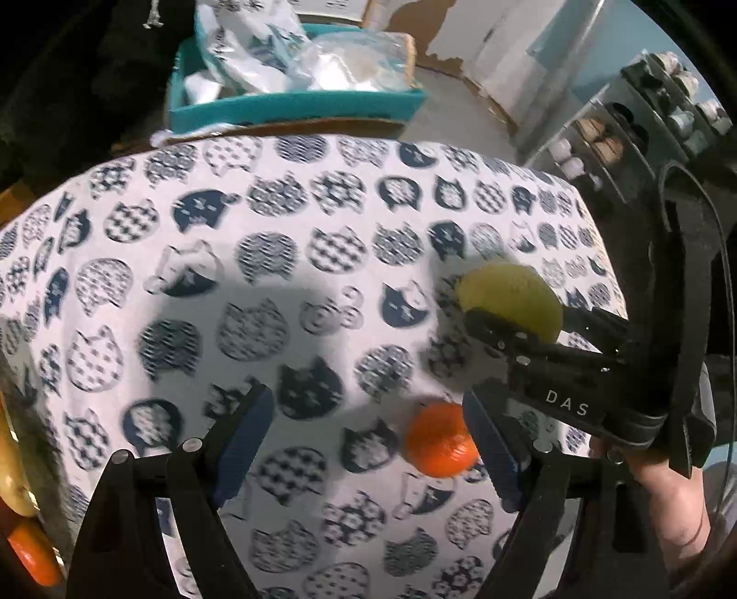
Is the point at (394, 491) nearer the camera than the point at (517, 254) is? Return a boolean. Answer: true
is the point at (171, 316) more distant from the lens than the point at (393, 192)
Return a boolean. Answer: false
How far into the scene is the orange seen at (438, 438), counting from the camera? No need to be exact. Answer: Depth: 14 cm.
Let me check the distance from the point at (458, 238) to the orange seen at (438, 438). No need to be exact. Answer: My estimate is 17 cm.
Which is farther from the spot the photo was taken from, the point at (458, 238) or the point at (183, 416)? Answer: I'd go with the point at (458, 238).
